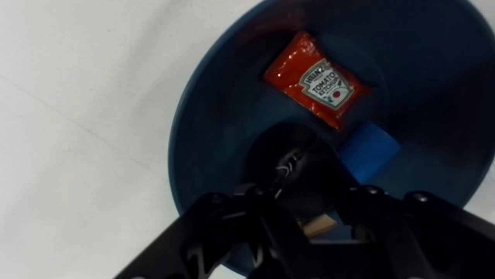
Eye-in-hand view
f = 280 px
Give me the signed offset of the red ketchup packet from the camera along each of the axes x right, y down, z forward, in centimetres.
(4.0, -3.5, 17.6)
